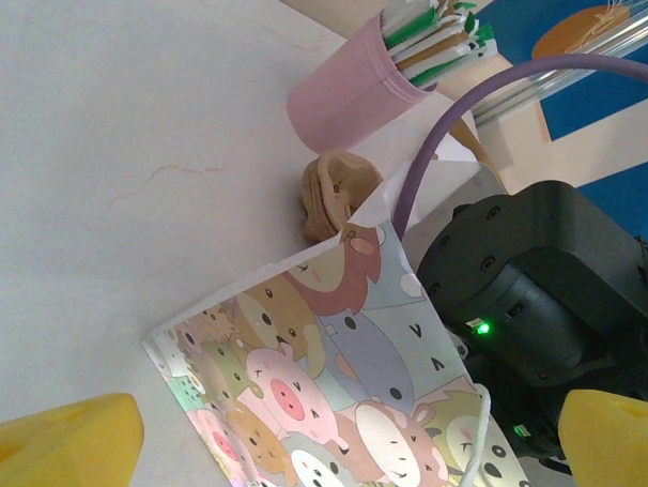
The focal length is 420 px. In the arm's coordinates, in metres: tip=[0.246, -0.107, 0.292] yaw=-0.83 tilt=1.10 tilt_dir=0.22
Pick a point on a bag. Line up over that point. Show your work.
Bag: at (353, 397)
Where the gripper would land: (63, 440)
Offset right in the image ≈ 0.074 m
Offset up in the image ≈ 0.015 m
Image right, in the arm's axes = (cos(yaw), sin(yaw)) = (cos(-0.83), sin(-0.83)) = (0.675, -0.738)
Image up, in the arm's axes = (-sin(yaw), cos(yaw)) = (0.738, 0.675)
Move = offset right × image right + offset up × image up = 0.074 × (0.675, -0.738) + 0.015 × (0.738, 0.675) = (0.061, -0.044) m
Target = tip + move = (0.246, -0.107) + (0.061, -0.044) = (0.307, -0.151) m
Distance to move = √(0.061² + (-0.044)²) = 0.075 m
Lined up to begin with (within 0.02 m)? 0.075 ≥ 0.02, so no
